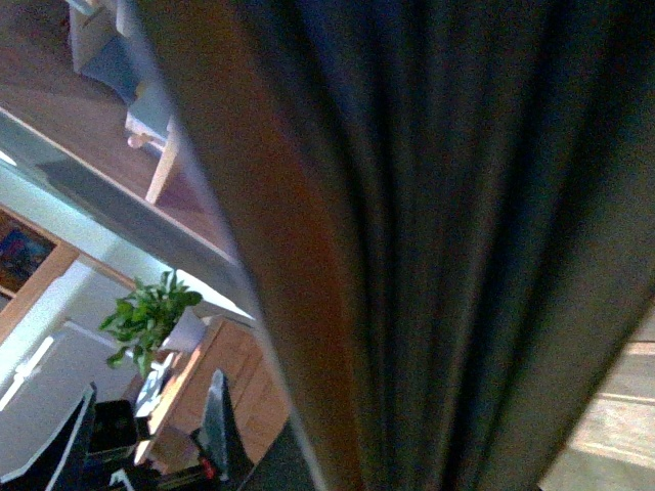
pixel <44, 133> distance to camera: 68.0 centimetres
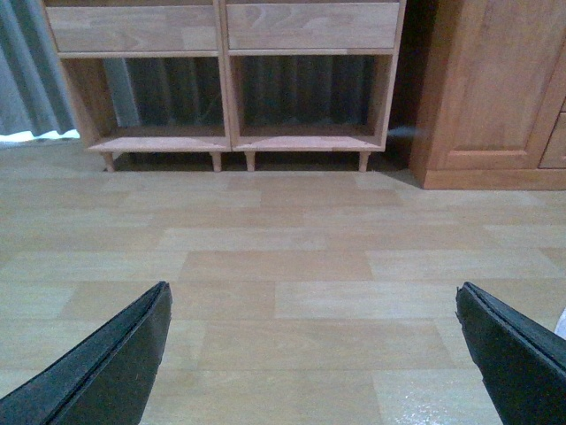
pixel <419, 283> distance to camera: 86.6 centimetres
